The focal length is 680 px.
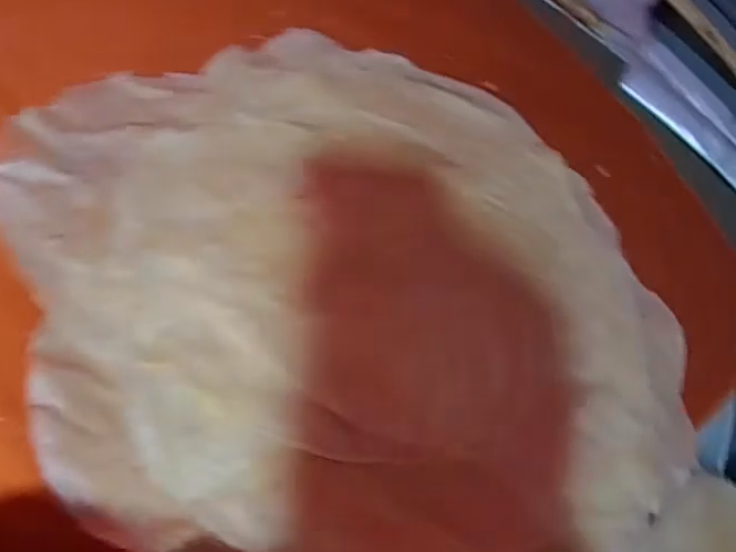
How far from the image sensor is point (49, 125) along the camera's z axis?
571 mm

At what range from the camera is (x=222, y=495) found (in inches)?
16.99

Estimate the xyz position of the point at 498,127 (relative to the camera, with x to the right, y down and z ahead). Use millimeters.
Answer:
(172, -183, 831)

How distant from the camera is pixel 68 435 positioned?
1.352ft

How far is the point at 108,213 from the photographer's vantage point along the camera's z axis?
0.532m

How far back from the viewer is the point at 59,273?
47.9 cm

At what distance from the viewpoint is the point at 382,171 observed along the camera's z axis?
27.07 inches

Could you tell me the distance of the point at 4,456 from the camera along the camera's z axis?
0.382 m

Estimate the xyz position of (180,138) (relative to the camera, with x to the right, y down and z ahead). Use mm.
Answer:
(-169, -132, 618)

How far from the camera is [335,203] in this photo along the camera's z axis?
0.633 meters

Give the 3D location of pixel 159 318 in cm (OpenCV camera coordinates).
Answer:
(-15.6, 3.2, 49.2)

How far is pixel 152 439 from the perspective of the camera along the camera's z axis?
43.5 centimetres
